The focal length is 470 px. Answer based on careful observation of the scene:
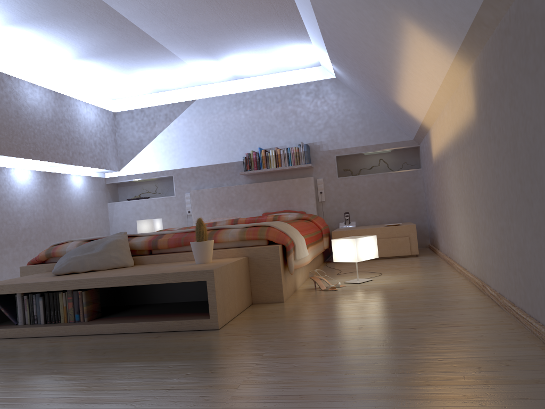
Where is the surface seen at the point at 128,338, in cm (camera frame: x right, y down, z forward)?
(-73, 68, 239)

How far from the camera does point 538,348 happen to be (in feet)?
5.36

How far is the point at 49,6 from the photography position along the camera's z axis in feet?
12.4

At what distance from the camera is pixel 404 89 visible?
3928 millimetres

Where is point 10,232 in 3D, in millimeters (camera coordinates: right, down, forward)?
(-2682, 291, 4829)

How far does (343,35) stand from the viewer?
3882 millimetres

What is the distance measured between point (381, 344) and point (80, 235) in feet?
16.3

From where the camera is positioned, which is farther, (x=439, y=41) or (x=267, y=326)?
(x=439, y=41)

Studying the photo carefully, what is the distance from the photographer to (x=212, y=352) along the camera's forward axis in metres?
1.98

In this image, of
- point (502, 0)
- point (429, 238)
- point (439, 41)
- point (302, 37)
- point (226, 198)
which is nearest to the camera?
point (502, 0)

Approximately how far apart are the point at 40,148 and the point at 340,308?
12.9 feet

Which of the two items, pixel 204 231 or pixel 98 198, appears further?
pixel 98 198

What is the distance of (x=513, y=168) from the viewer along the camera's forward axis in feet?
6.32

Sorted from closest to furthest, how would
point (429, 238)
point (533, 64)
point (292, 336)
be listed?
point (533, 64) → point (292, 336) → point (429, 238)

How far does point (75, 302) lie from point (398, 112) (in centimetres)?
367

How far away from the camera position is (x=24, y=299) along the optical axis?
274cm

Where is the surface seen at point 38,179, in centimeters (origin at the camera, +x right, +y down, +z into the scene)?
(-263, -28, 530)

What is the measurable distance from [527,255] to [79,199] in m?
5.40

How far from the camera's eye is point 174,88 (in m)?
6.34

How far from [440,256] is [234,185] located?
9.17ft

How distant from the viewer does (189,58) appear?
5.24 m

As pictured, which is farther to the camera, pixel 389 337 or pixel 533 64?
pixel 389 337

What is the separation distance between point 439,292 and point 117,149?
5086 mm
